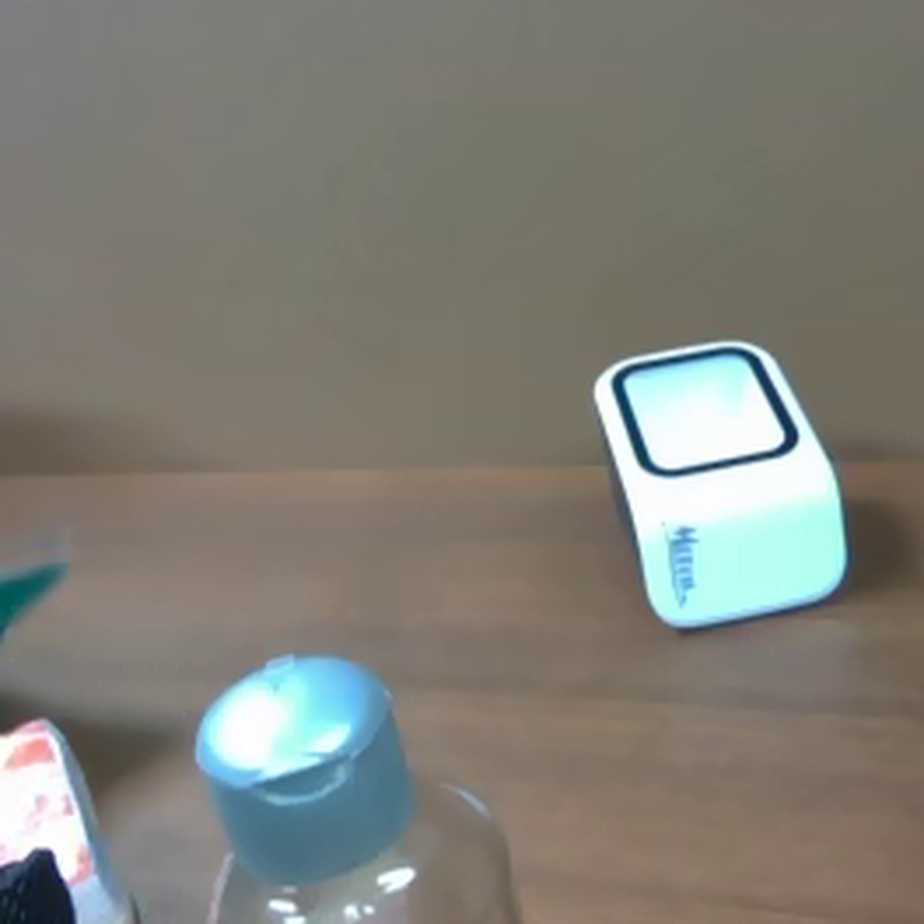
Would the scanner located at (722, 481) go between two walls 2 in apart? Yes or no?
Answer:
no
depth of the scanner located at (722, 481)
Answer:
approximately 19.2 in
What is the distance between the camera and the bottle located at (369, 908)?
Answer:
approximately 7.2 in
